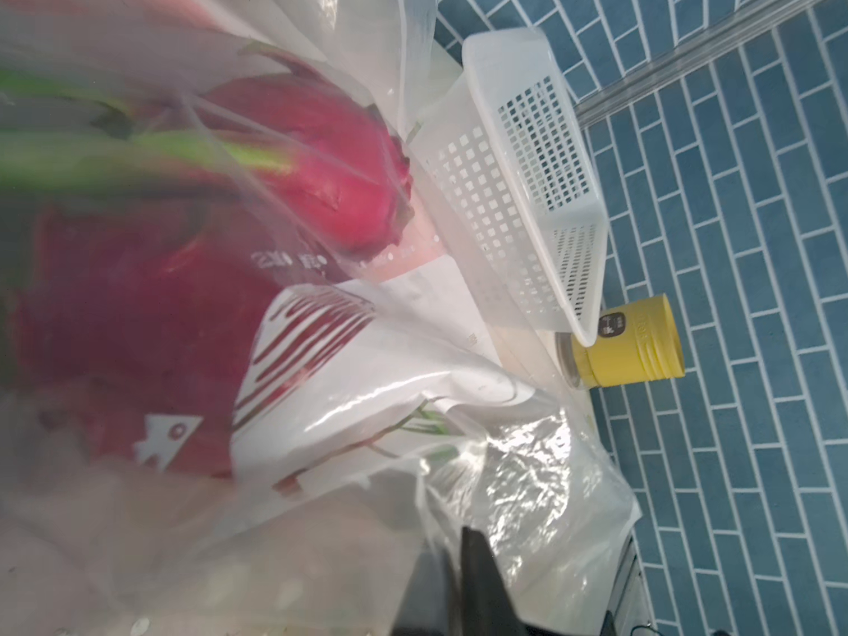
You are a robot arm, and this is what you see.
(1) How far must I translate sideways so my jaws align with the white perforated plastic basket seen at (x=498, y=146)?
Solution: Best guess: 1.3 inches right.
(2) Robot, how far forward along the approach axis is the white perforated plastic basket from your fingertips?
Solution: 9.7 inches in the pointing direction.
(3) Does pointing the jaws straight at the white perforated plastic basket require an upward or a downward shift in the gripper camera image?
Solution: It's up.
